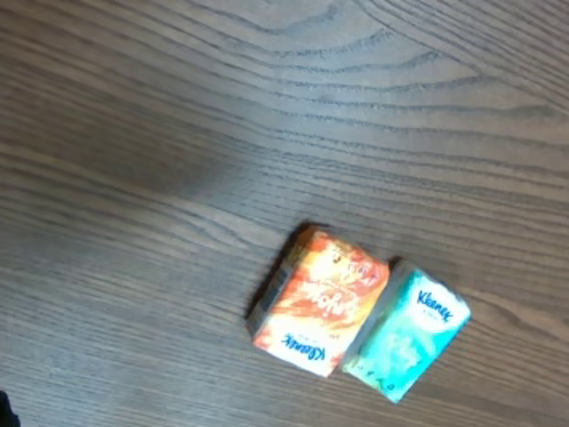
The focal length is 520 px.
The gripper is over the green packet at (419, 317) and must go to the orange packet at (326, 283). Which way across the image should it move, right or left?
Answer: left
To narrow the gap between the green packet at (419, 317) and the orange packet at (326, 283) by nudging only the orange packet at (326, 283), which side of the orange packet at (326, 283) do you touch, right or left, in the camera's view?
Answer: left
